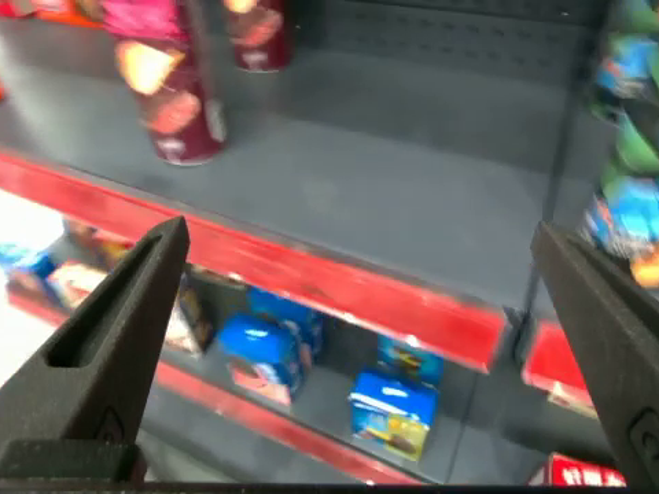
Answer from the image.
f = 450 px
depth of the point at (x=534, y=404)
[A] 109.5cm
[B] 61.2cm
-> B
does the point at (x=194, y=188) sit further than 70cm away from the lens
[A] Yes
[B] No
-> B
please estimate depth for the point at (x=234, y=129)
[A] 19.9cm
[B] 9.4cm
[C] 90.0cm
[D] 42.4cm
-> D
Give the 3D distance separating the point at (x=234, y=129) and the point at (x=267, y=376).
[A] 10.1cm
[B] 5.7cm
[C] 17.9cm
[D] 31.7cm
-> D
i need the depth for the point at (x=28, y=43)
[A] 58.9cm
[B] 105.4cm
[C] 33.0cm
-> A
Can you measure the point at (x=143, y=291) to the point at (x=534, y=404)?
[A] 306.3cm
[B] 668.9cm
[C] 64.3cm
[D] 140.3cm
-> C
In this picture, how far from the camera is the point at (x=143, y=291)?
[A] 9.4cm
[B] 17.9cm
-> A
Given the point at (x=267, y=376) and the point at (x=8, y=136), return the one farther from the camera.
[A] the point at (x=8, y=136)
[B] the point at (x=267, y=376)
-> B
